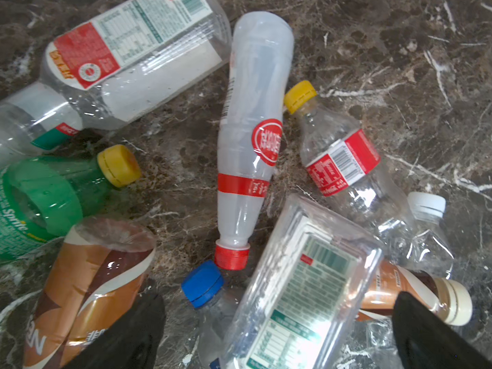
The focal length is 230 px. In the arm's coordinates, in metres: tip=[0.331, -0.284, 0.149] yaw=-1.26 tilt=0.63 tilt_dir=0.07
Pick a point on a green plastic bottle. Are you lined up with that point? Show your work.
Green plastic bottle: at (13, 204)
Spot straight below the gripper: (270, 289)
Offset right in the image ≈ -0.159 m
Offset up in the image ≈ 0.039 m
Image right, in the arm's axes = (cos(yaw), sin(yaw)) = (cos(-1.26), sin(-1.26)) = (0.306, -0.952)
Image up, in the arm's axes = (-sin(yaw), cos(yaw)) = (0.952, 0.306)
Move = offset right × image right + offset up × image up = -0.159 × (0.306, -0.952) + 0.039 × (0.952, 0.306) = (-0.012, 0.163) m
Target = tip + move = (0.331, -0.284) + (-0.012, 0.163) = (0.319, -0.121) m
Distance to move = √((-0.012)² + 0.163²) = 0.163 m
Lined up (within 0.02 m)? 0.163 ≥ 0.02, so no
